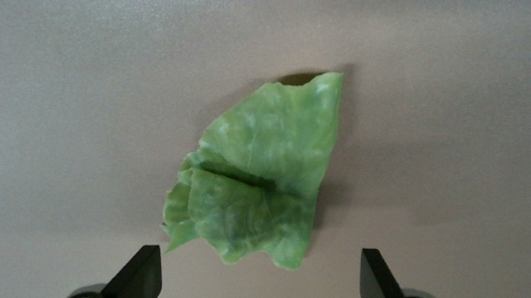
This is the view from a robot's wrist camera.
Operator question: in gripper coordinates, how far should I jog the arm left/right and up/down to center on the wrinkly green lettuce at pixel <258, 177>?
left 0.2 cm / up 4.1 cm
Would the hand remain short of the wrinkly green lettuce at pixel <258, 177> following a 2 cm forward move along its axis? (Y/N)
N
